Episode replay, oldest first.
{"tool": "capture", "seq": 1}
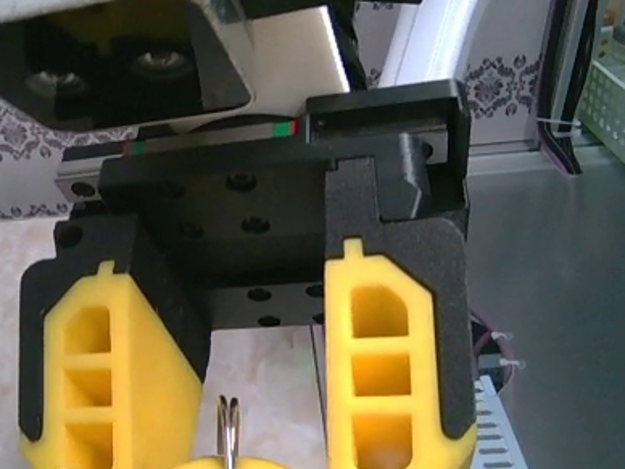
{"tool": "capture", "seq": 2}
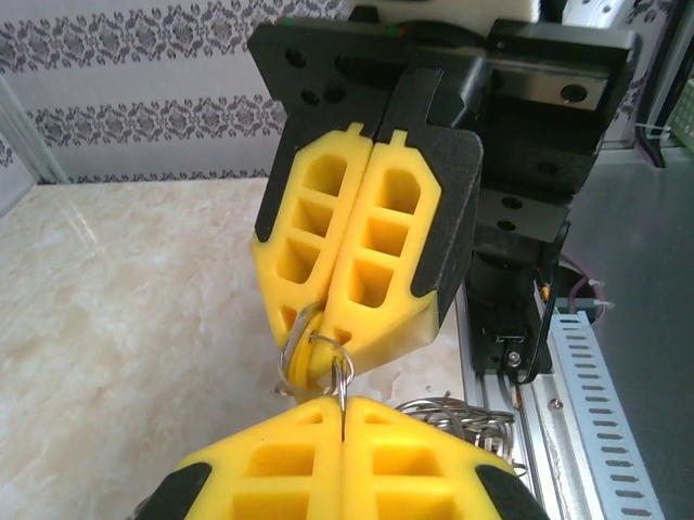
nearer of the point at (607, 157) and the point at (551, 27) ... the point at (551, 27)
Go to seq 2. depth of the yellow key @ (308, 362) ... 106 mm
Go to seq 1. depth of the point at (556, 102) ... 711 mm
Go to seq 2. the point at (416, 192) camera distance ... 104 mm
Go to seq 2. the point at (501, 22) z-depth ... 109 mm
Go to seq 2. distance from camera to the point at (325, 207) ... 109 mm
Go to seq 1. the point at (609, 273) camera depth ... 585 mm
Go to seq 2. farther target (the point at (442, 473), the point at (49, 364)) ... the point at (49, 364)
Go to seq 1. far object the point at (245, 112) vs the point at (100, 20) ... the point at (245, 112)
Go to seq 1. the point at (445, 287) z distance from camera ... 119 mm
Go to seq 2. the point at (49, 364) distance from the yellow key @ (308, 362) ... 478 mm
